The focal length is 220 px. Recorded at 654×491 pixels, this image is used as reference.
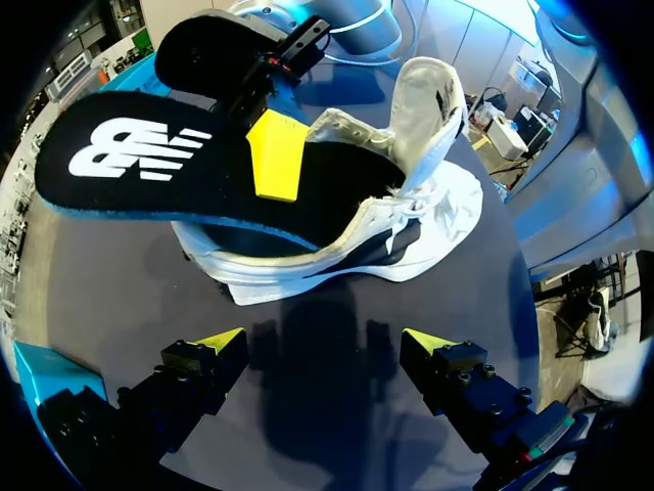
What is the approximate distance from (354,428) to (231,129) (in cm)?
24.5

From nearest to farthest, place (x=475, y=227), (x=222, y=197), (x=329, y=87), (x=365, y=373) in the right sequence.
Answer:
(x=222, y=197) < (x=365, y=373) < (x=475, y=227) < (x=329, y=87)

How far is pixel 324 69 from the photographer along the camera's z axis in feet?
1.191

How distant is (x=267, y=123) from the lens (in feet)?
0.257

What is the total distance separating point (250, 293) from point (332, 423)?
14.7 cm

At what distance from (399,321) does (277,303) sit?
4.62 inches

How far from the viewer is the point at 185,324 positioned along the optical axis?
0.593ft

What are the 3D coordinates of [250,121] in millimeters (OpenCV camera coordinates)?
(-36, -62, 86)

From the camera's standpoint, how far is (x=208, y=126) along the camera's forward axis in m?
0.069

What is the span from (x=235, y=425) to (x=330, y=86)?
531mm

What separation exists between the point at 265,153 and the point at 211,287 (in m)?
0.166

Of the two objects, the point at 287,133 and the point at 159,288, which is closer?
the point at 287,133

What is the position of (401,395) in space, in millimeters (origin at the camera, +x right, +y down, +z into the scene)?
(73, 140, 166)

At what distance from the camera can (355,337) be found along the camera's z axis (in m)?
0.186

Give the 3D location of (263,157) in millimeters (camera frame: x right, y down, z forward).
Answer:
(-26, -38, 81)

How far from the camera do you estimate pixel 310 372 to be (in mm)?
173

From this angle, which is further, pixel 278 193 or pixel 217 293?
pixel 217 293

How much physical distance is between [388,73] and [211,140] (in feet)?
1.738

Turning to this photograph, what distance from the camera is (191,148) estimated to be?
2.47 inches

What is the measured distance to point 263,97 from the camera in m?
0.084

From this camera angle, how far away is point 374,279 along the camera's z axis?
205mm

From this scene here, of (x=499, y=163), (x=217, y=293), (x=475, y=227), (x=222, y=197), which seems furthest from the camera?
(x=499, y=163)

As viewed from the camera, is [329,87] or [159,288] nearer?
[159,288]
